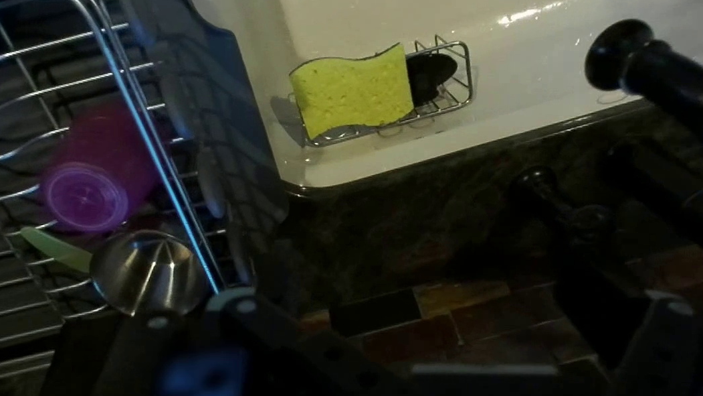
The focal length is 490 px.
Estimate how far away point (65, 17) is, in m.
0.359
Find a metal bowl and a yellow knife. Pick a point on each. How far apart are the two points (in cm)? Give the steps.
Metal bowl: at (147, 274), depth ≈ 41.6 cm
Yellow knife: at (57, 250), depth ≈ 39.1 cm
Offset in the image plane ≈ 6.6 cm
Depth offset = 41.6 - 39.1 = 2.5 cm
Straight-line distance = √(offset in the image plane² + depth offset²) = √(6.6² + 2.5²) = 7.1 cm
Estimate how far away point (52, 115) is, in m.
0.391
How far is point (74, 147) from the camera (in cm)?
32.7
